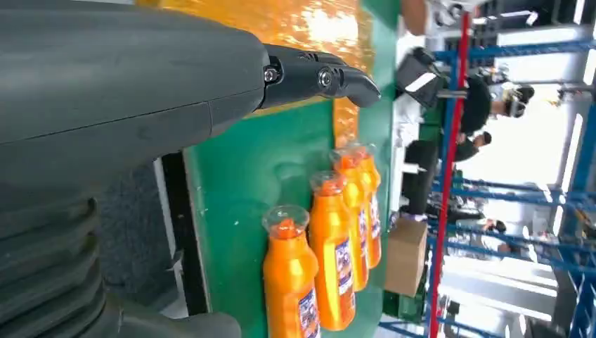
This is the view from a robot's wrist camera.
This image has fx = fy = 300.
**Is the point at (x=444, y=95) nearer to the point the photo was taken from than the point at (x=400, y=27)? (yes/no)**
No

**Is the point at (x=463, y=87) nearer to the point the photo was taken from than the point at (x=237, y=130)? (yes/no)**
No

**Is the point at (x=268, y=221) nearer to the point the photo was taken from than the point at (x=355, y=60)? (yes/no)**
Yes

